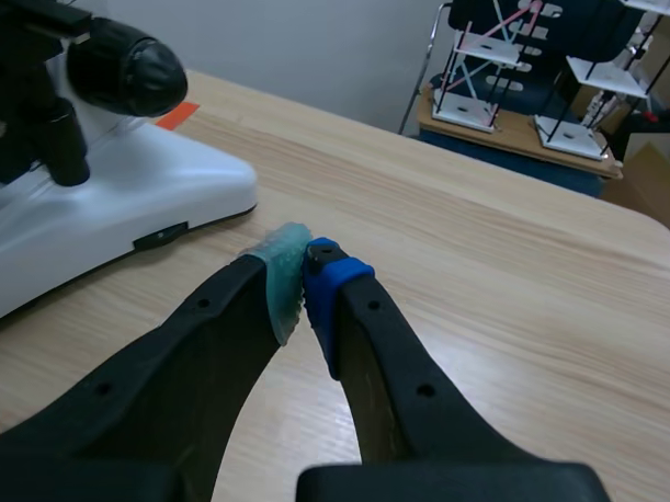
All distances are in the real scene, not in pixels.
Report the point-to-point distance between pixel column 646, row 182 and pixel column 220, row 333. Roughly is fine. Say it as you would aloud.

one thousand five hundred thirteen millimetres

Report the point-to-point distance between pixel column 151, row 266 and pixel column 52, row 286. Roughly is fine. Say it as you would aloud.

sixty-five millimetres

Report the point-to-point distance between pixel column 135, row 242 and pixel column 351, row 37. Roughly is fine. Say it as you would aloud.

one thousand one hundred ten millimetres

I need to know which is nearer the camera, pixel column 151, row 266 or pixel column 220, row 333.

pixel column 220, row 333

